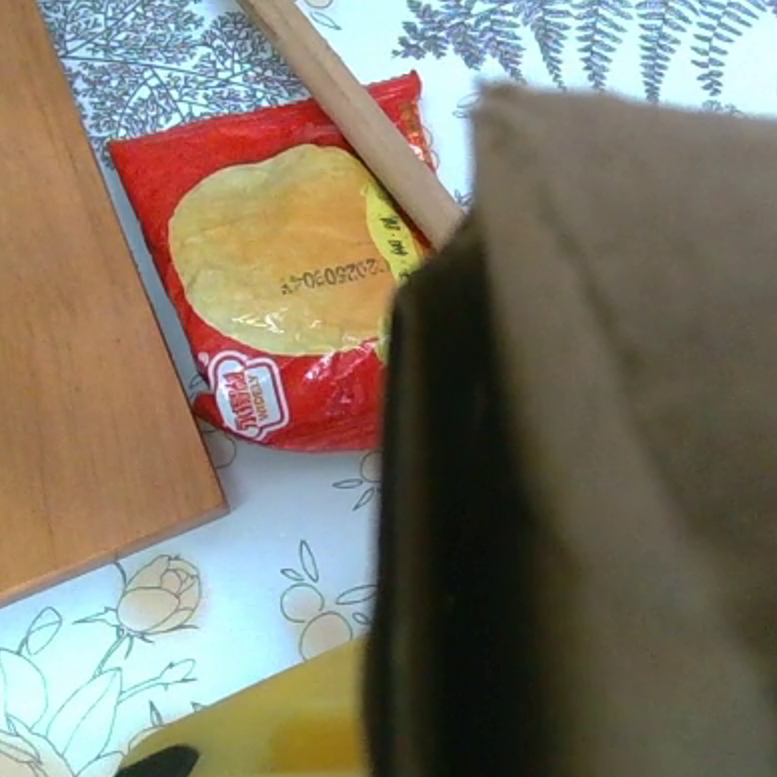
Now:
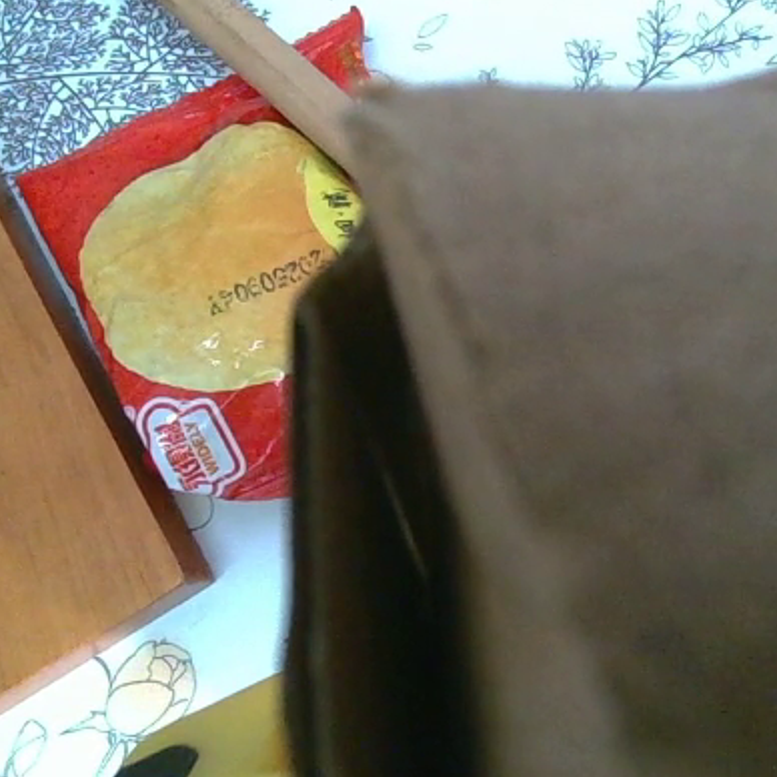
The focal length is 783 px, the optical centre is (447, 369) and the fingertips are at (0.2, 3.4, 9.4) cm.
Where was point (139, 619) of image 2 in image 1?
[161, 535]
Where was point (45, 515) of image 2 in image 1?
[109, 431]
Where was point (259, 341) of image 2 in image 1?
[317, 321]
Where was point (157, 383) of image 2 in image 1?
[229, 339]
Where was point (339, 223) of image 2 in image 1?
[391, 242]
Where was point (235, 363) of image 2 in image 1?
[296, 335]
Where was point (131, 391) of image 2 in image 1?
[206, 341]
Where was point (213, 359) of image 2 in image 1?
[278, 328]
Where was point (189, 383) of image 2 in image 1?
[256, 344]
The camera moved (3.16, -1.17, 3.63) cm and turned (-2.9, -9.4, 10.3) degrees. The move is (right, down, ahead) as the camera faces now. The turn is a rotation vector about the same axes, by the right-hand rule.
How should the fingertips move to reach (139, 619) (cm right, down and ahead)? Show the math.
In image 1: (161, 535)
Lens distortion: small
With the camera's turn undone = (161, 535) rotated by (2.9, 9.4, -10.3) degrees = (330, 523)
Shift in x = 330 - 139 = 191 px
Pixels from centre = 330 - 447 = -117 px
Depth = (focal length * move right - pixels from centre * move ahead) / shift = (783 * 3.16 - (-117) * 3.63) / 191 = (2474.28 - (-424.71)) / 191 = 2898.99 / 191 = 15.2 cm
Right of the camera = (x - centre x) * depth / focal length = (139 - 447) * 15.2 / 783 = -6.0 cm
Down from the camera = (y - centre y) * depth / focal length = (619 - 369) * 15.2 / 783 = 4.9 cm
Offset = (right, down, depth) - fingertips = (-6.0, 4.9, 15.2) - (0.2, 3.4, 9.4) = (-6.2, 1.5, 5.8) cm
Between the fingers? no
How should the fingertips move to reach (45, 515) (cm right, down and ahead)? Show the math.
In image 1: (109, 431)
Lens distortion: small
With the camera's turn undone = (109, 431) rotated by (2.9, 9.4, -10.3) degrees = (265, 434)
Shift in x = 265 - 45 = 220 px
Pixels from centre = 265 - 447 = -182 px
Depth = (focal length * move right - pixels from centre * move ahead) / shift = (783 * 3.16 - (-182) * 3.63) / 220 = (2474.28 - (-660.66)) / 220 = 3134.94 / 220 = 14.2 cm
Right of the camera = (x - centre x) * depth / focal length = (45 - 447) * 14.2 / 783 = -7.3 cm
Down from the camera = (y - centre y) * depth / focal length = (515 - 369) * 14.2 / 783 = 2.6 cm
Offset = (right, down, depth) - fingertips = (-7.3, 2.6, 14.2) - (0.2, 3.4, 9.4) = (-7.5, -0.8, 4.8) cm
Between the fingers? no
